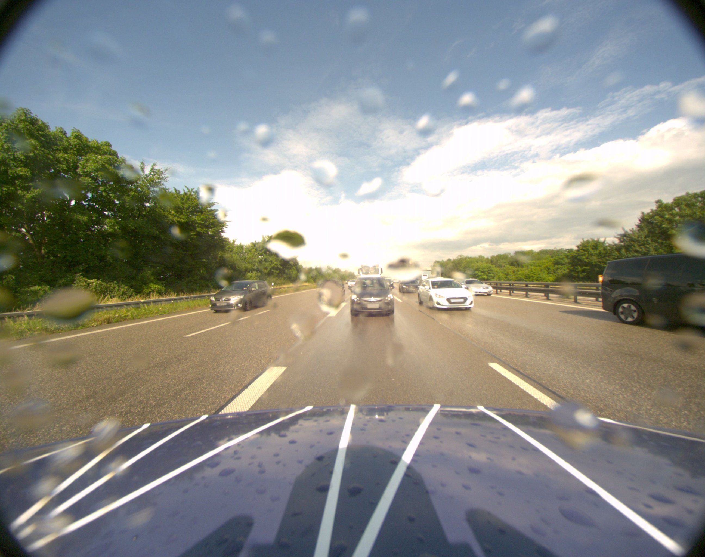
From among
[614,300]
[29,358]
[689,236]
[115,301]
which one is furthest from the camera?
[689,236]

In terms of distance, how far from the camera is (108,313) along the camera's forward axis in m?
10.6

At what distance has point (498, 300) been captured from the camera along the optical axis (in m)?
15.5

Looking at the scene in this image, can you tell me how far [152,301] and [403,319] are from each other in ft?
41.9

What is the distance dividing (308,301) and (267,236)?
83.9 feet

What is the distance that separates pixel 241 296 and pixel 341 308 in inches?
204

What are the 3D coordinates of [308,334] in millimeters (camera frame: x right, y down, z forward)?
(-1379, 1610, 7439)

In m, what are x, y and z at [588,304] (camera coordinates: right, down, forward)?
(7.90, 0.78, 8.33)

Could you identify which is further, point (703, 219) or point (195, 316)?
point (703, 219)

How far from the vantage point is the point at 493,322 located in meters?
8.43

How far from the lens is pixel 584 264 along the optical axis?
4111 centimetres

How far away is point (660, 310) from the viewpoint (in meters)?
6.27

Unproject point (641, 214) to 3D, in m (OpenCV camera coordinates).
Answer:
(41.34, -9.57, 35.59)

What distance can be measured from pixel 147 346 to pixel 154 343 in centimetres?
45

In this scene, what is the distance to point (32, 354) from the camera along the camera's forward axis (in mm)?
6145

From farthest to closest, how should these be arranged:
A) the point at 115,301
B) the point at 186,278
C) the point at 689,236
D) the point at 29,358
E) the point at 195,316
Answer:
the point at 689,236, the point at 186,278, the point at 115,301, the point at 195,316, the point at 29,358

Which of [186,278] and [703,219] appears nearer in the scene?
[186,278]

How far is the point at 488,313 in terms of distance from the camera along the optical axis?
1057cm

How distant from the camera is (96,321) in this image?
9.59 m

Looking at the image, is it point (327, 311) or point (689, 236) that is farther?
point (689, 236)

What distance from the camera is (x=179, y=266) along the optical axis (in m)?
18.9

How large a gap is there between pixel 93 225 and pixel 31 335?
8.83 metres

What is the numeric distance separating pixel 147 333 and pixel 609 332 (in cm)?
1388
